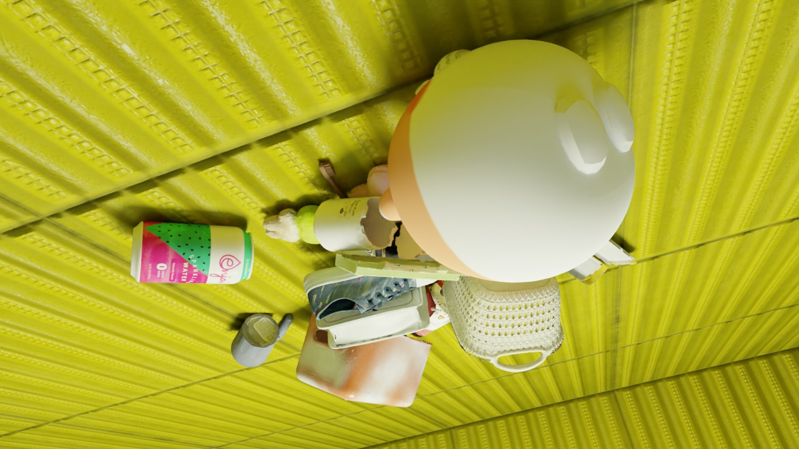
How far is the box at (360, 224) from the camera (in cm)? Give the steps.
Edges: (313, 229), (398, 225)
True size ≈ 11.8 cm
Apparent size = sqrt((398 - 313)^2 + (229 - 225)^2) = 85 px
Focal length ≈ 570 px
Distance from the camera = focal length * true size / apparent size = 570 * 11.8 / 85 = 79.1 cm
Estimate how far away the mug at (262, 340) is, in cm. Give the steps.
Edges: (235, 360), (292, 315)
True size ≈ 15.7 cm
Apparent size = sqrt((292 - 235)^2 + (360 - 315)^2) = 73 px
Distance from the camera = focal length * true size / apparent size = 570 * 15.7 / 73 = 122.6 cm
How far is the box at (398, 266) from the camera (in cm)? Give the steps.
Edges: (335, 262), (461, 274)
True size ≈ 18.1 cm
Apparent size = sqrt((461 - 335)^2 + (274 - 262)^2) = 127 px
Distance from the camera = focal length * true size / apparent size = 570 * 18.1 / 127 = 81.2 cm
